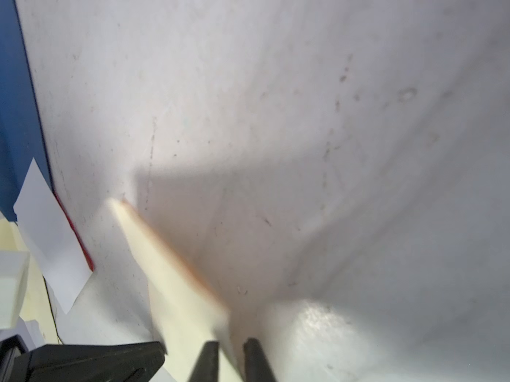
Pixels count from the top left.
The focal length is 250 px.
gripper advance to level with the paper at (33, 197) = 7.2 inches
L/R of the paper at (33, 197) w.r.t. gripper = Left
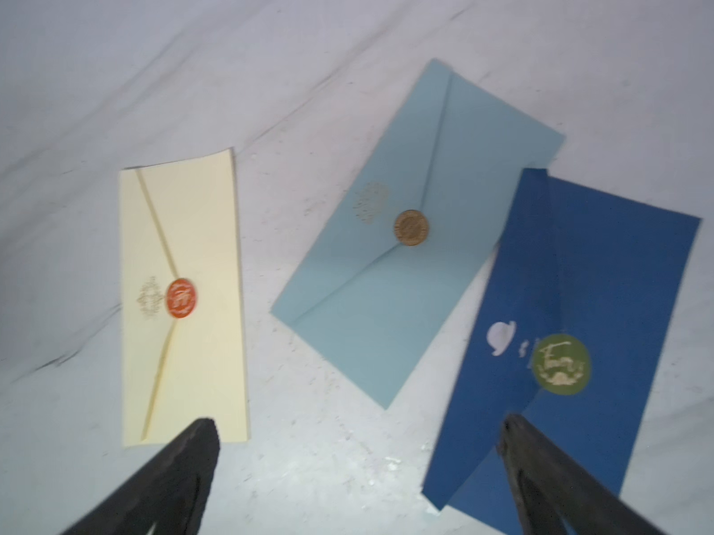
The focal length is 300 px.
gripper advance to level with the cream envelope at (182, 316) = 5.7 inches
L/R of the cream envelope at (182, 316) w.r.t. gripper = Left
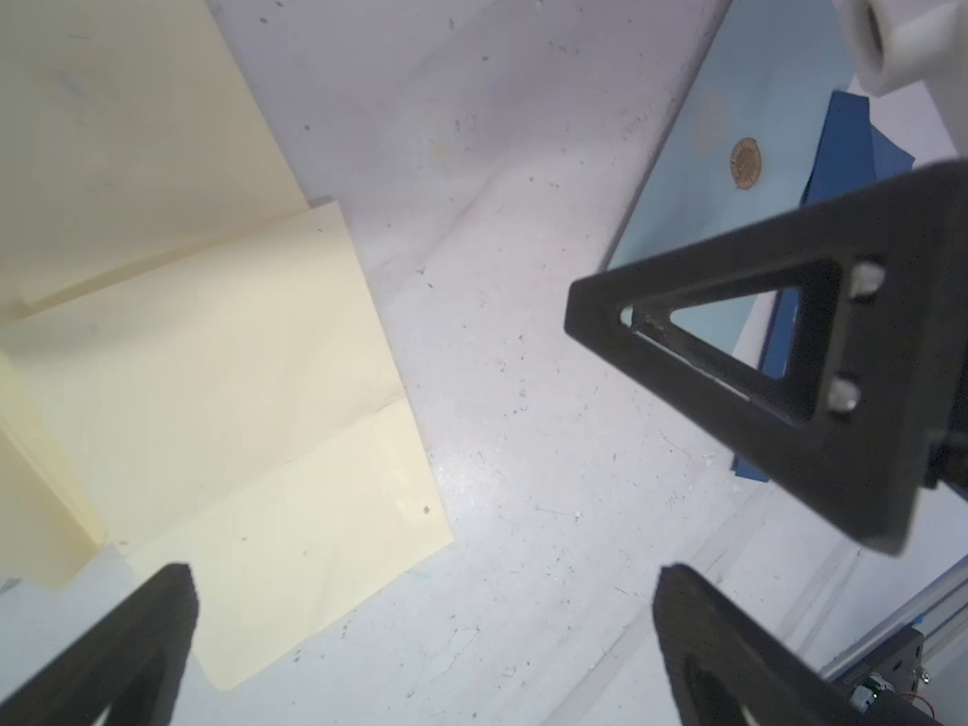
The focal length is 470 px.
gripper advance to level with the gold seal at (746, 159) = 8.0 inches
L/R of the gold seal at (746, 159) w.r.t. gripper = Right
